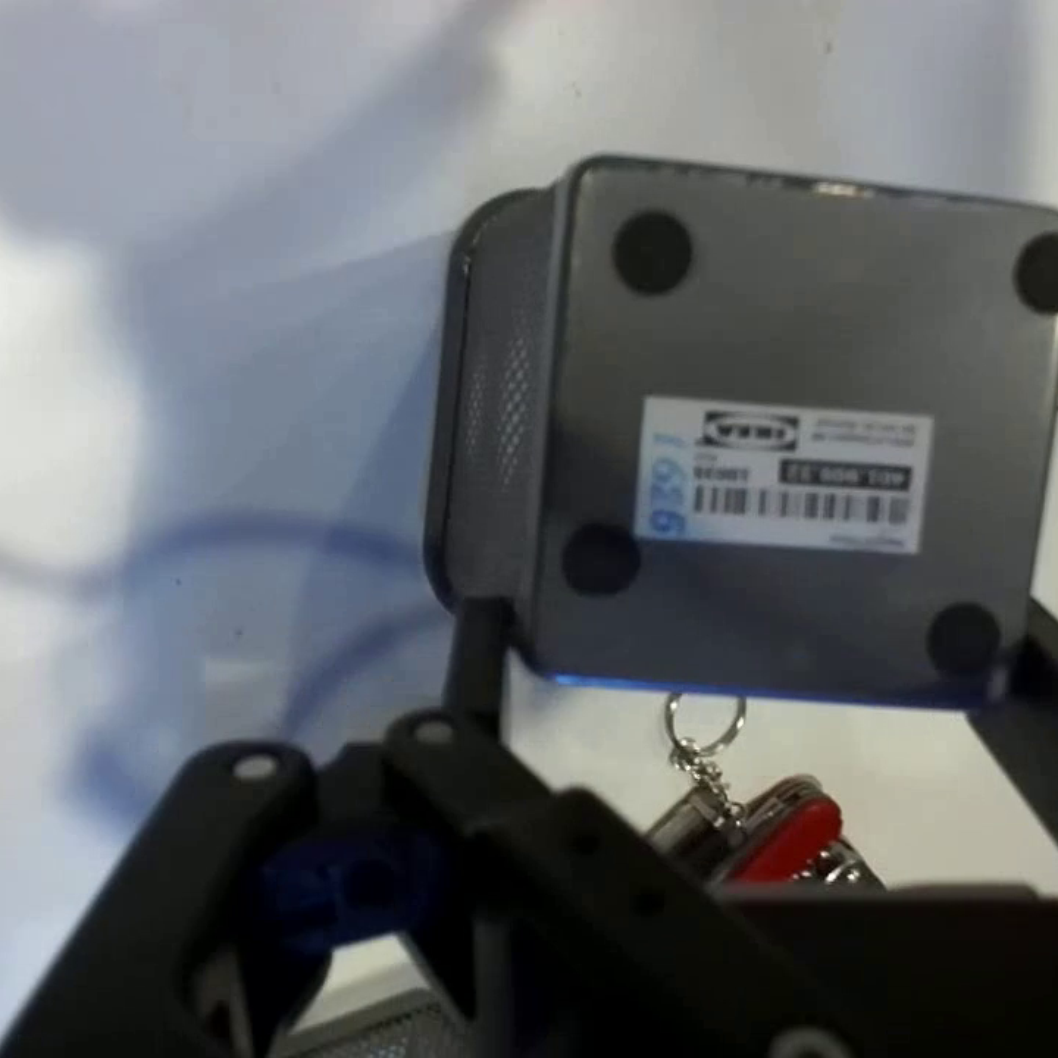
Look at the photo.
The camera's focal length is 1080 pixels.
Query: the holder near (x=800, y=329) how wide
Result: ~0.067 metres
